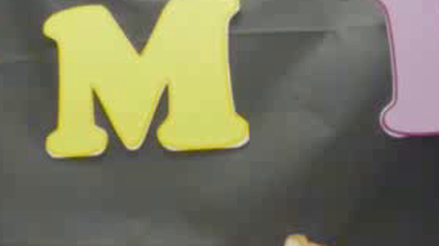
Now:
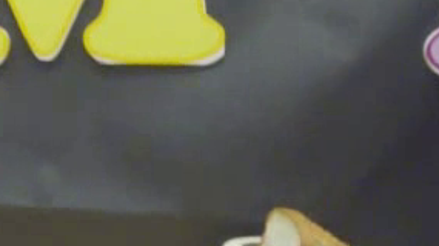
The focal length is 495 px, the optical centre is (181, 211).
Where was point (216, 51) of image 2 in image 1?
[243, 138]
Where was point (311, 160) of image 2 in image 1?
[313, 203]
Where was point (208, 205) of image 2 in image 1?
[246, 241]
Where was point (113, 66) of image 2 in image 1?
[177, 152]
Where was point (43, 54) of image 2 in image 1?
[131, 146]
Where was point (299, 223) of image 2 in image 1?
[302, 241]
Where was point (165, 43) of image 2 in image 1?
[211, 135]
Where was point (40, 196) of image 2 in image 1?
[132, 240]
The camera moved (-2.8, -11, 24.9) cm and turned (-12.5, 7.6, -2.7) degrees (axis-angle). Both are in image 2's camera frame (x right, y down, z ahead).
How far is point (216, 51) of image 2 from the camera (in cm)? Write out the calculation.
Same point in image 1: (243, 138)
Lens distortion: too large to triangulate
Estimated depth: about 50.2 cm
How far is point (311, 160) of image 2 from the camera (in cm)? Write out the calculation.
Same point in image 1: (313, 203)
Lens distortion: too large to triangulate
Estimated depth: about 52.8 cm
